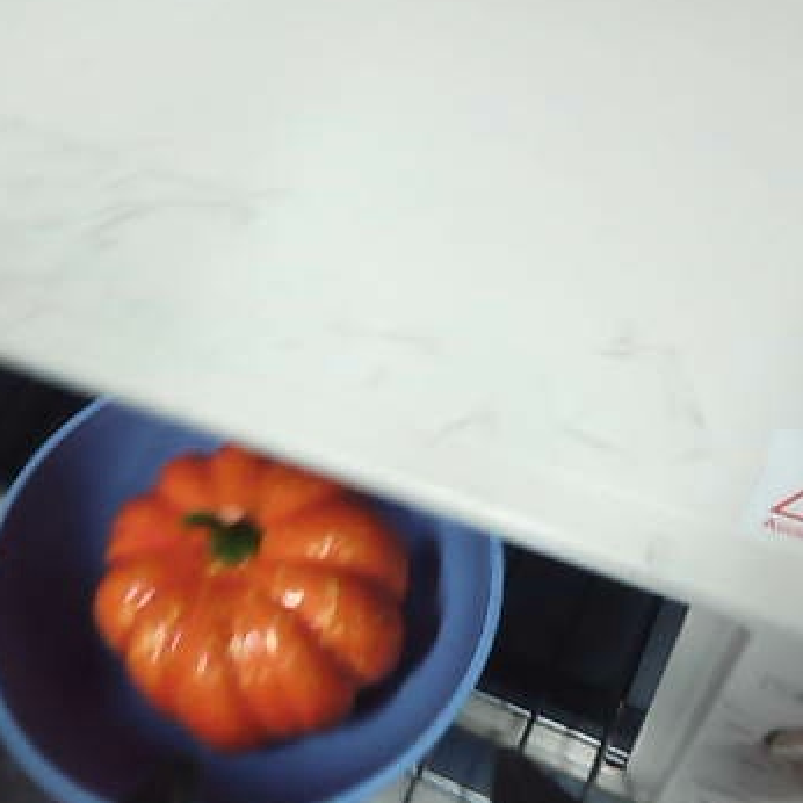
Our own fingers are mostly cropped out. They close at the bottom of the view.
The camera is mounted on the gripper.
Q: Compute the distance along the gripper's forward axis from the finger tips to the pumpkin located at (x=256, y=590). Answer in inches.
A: 4.9 inches.
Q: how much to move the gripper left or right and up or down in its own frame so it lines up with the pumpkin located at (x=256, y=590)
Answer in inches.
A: Left by 0.8 inches and down by 1.2 inches.
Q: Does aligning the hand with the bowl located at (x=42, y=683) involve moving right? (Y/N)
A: N.
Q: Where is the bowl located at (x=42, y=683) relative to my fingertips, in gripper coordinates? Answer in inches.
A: Left by 3.0 inches, down by 2.3 inches and forward by 5.2 inches.
